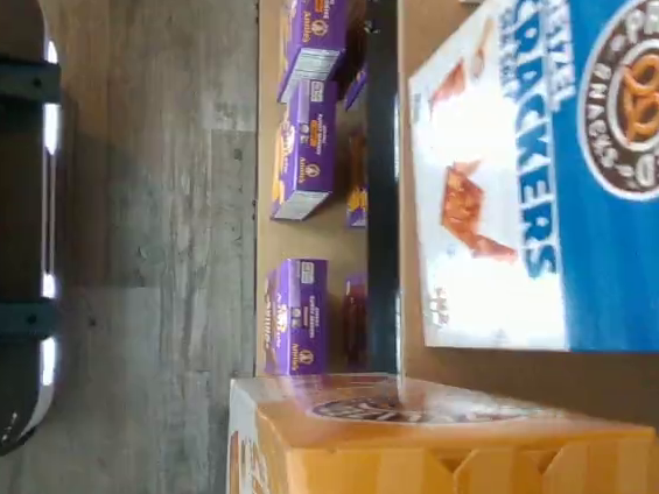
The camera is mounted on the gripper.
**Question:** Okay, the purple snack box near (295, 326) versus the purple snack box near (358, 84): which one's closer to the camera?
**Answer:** the purple snack box near (295, 326)

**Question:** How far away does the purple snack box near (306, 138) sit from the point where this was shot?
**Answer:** 838 mm

